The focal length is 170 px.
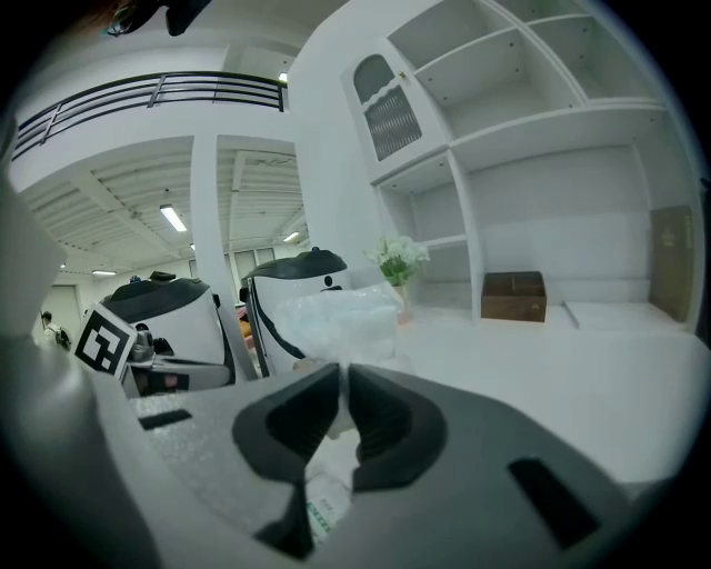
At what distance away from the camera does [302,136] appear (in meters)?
1.243

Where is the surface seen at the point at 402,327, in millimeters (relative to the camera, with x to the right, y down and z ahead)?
(169, 136, 505)

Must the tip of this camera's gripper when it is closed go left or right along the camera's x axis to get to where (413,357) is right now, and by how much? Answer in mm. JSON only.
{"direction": "right", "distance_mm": 152}

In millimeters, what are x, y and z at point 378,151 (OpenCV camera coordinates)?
(103, -465, 494)

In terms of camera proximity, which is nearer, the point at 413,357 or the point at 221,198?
the point at 413,357

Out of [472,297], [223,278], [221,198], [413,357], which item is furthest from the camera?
[221,198]

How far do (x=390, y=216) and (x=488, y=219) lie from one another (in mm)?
367

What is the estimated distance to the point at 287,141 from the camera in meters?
1.317

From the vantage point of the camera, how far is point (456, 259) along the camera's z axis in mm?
615

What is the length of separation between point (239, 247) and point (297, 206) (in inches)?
75.71

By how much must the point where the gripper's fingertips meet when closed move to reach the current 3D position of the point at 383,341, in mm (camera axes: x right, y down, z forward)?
(33, -10, 14)

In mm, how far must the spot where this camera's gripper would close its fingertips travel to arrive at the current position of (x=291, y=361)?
728

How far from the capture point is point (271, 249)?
4.555m

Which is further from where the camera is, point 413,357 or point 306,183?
point 306,183

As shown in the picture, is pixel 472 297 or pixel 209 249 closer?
pixel 472 297

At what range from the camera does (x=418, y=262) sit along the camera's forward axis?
0.432 m

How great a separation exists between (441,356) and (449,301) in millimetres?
359

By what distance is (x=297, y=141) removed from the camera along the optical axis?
1336 millimetres

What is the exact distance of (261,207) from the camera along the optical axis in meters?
3.010

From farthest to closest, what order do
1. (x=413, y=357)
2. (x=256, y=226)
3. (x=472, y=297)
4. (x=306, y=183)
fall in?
(x=256, y=226) → (x=306, y=183) → (x=472, y=297) → (x=413, y=357)

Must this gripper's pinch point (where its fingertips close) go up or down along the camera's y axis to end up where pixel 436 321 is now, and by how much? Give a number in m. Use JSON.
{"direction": "down", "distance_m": 0.065}

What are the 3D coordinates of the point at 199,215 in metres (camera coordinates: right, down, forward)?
(-1.103, -0.511, 0.941)

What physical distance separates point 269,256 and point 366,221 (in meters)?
4.360

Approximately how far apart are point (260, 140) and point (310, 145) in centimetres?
52.6

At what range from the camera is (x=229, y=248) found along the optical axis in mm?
3683

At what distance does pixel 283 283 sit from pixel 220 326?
35.2 centimetres

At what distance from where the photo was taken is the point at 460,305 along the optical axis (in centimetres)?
54.7
